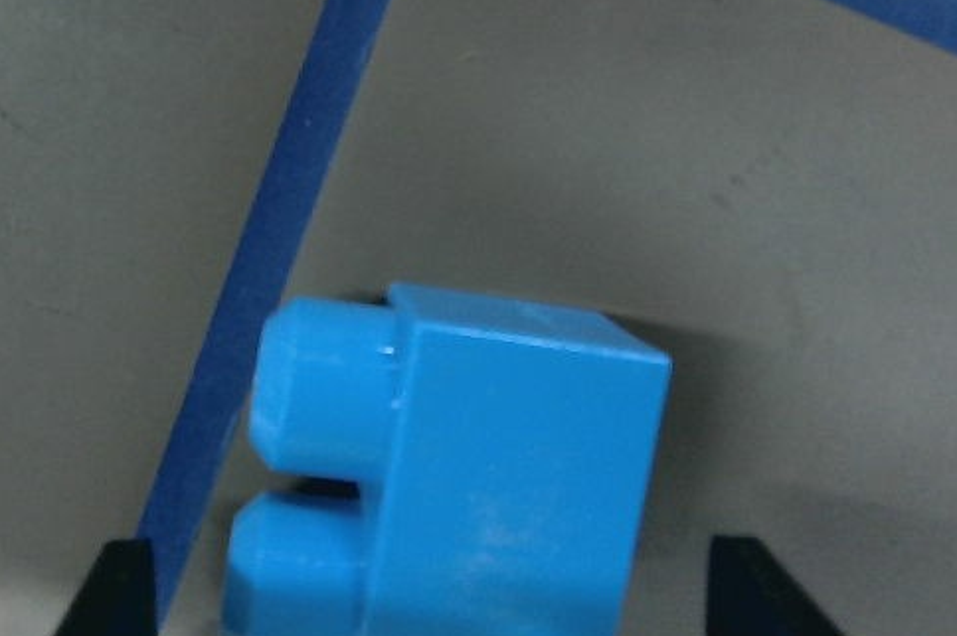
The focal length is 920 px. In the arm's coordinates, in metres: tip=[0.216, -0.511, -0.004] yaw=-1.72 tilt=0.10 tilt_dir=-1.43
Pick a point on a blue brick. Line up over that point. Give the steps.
Blue brick: pixel (489, 423)
Going straight down, the gripper lands at: (436, 553)
Error right in the image ≈ 0.003 m
Error up in the image ≈ 0.032 m
Image right, in the arm's axes = (cos(yaw), sin(yaw)) = (cos(-1.72), sin(-1.72)) = (-0.149, -0.989)
Image up, in the arm's axes = (-sin(yaw), cos(yaw)) = (0.989, -0.149)
Move = error right * image right + error up * image up = 0.003 * (-0.149, -0.989) + 0.032 * (0.989, -0.149) = (0.031, -0.008) m
New position = tip + move = (0.216, -0.511) + (0.031, -0.008) = (0.247, -0.519) m
Distance to move = sqrt(0.031^2 + (-0.008)^2) = 0.032 m
Lined up to begin with (within 0.02 m)? 0.032 >= 0.02, so no
